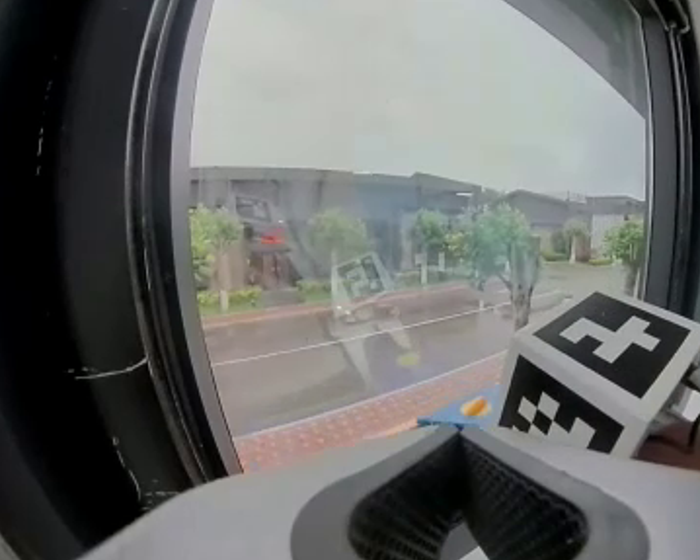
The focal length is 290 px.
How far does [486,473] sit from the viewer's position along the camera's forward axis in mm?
75

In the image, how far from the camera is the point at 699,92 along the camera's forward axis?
265mm

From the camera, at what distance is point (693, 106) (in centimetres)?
28.2

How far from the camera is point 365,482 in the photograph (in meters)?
0.070

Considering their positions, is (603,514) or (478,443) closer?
(603,514)

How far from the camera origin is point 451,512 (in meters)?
0.087

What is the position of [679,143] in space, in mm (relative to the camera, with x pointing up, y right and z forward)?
(301, 634, 316)

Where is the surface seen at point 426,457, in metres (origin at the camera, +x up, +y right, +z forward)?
(-0.055, 0.020, 0.080)

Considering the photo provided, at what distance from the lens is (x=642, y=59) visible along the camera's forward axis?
33.2 cm

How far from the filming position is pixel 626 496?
1.46 inches

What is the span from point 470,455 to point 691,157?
28.83 inches

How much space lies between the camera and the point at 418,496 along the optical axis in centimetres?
7.6

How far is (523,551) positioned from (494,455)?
32 mm

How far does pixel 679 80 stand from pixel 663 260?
412 mm

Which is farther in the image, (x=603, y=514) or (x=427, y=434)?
(x=427, y=434)

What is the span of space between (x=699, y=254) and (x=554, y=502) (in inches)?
28.65

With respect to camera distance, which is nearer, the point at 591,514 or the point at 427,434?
the point at 591,514

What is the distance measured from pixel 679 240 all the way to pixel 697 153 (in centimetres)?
20.4

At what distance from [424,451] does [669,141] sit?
2.463ft

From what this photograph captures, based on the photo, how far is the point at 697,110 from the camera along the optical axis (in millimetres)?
277

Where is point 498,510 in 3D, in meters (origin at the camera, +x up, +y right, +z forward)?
(-0.073, 0.040, 0.068)
